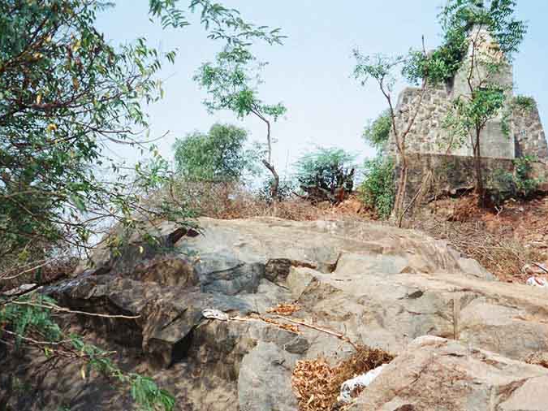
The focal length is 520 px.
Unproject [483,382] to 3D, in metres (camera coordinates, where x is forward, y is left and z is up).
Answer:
(2.58, -1.05, -0.89)

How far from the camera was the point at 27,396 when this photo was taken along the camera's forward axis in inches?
178

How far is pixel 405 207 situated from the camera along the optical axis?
35.2ft

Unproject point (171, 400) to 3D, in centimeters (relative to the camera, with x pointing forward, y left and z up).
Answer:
(326, 63, -121)

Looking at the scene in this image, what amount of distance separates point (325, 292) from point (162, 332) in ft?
4.77

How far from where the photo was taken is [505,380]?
2594 millimetres

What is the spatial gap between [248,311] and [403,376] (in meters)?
1.80

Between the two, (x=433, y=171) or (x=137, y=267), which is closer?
(x=137, y=267)

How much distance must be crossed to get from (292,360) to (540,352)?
5.62ft

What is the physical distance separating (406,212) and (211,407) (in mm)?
7868

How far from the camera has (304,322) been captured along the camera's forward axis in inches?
164

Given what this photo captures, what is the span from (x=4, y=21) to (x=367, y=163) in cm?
1045

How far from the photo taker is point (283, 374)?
3.58m

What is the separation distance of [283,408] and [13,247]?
2.63m

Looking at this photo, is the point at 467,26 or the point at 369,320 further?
the point at 467,26

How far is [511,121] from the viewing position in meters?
13.8

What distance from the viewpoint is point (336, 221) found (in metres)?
7.13

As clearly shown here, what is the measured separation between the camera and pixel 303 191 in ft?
41.5

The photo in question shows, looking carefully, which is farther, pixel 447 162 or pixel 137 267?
pixel 447 162

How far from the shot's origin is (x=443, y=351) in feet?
9.55

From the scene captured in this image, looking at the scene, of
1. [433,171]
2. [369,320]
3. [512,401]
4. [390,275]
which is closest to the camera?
[512,401]

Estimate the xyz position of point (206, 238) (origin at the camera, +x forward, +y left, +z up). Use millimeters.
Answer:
(5561, 710, -348)

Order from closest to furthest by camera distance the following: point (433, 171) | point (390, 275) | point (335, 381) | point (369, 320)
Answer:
point (335, 381)
point (369, 320)
point (390, 275)
point (433, 171)
